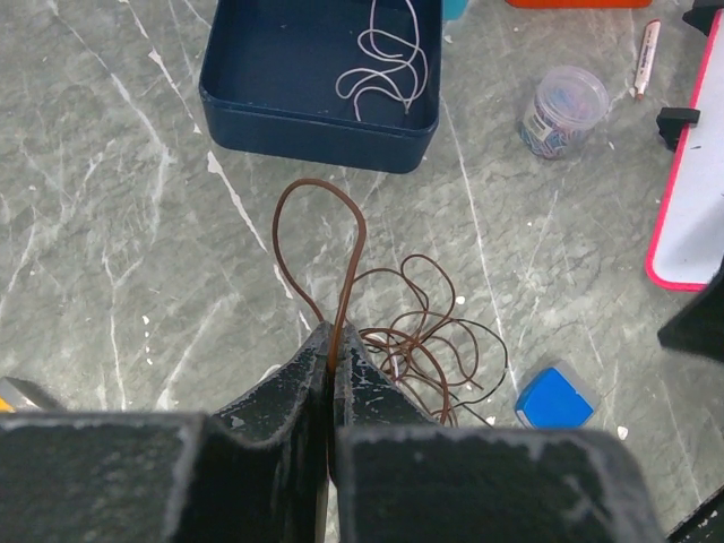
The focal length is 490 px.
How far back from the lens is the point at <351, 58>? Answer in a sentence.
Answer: The estimated depth of the point at <351, 58> from the camera is 45.2 cm.
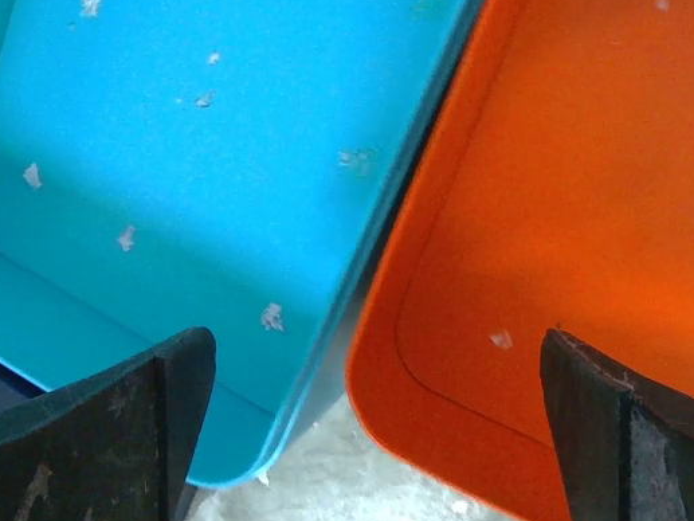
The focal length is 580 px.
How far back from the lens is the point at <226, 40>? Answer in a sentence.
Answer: The estimated depth of the point at <226, 40> from the camera is 21.0 cm.
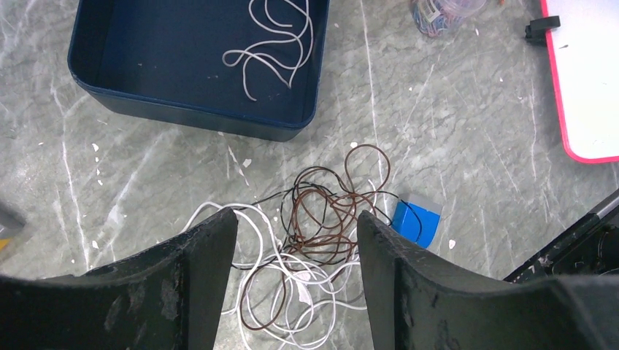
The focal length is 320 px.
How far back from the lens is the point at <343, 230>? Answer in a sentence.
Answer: The estimated depth of the point at <343, 230> from the camera is 31.5 cm.
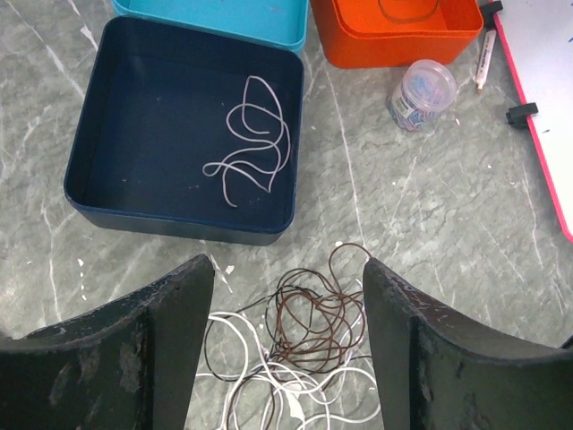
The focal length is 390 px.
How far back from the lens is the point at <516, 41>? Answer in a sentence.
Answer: The estimated depth of the point at <516, 41> from the camera is 47.4 cm.
